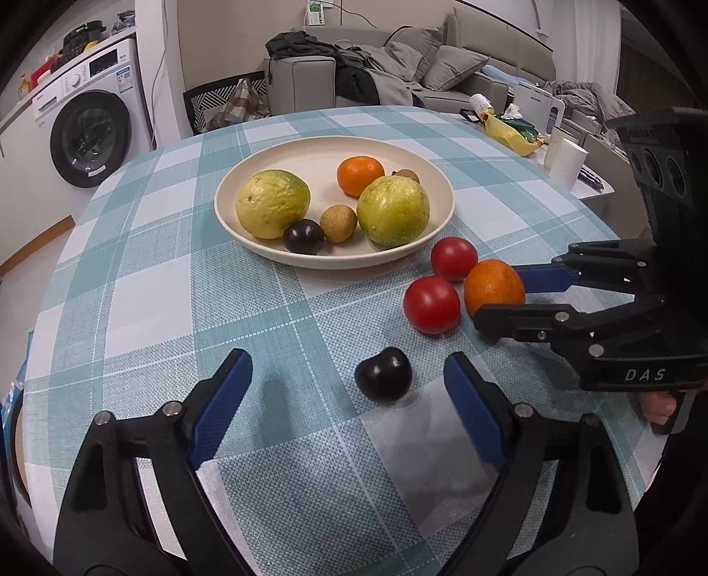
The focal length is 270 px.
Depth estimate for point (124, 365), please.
About 122 mm from the camera.
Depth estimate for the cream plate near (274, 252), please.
About 149 mm from the camera.
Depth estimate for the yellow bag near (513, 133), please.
About 564 mm from the camera.
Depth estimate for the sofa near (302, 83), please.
About 871 mm from the camera.
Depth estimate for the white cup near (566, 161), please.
About 457 mm from the camera.
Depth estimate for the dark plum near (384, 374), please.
About 111 mm from the camera.
